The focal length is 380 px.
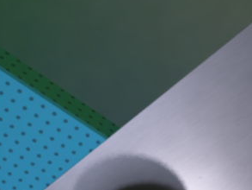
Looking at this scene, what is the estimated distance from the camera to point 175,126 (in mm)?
321

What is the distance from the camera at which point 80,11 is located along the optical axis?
105.5 centimetres

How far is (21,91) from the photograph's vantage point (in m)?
0.33

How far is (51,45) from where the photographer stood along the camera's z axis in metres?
1.11

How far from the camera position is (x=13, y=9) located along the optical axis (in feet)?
3.54

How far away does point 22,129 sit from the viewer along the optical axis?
343 millimetres

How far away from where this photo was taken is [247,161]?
32.5 cm
